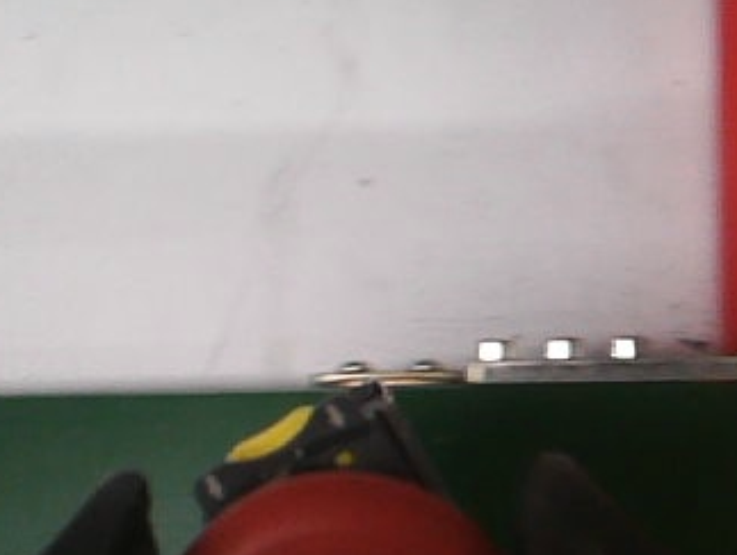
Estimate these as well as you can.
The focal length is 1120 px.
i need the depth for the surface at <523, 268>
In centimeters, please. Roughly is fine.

It's about 31 cm away.

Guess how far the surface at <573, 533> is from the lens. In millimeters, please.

Depth: 96 mm.

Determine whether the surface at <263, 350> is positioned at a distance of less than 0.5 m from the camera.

Yes.

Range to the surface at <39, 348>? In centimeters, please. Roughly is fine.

Approximately 31 cm.

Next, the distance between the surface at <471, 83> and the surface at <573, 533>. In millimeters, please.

About 233 mm, straight-line.

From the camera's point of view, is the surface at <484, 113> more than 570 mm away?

No.

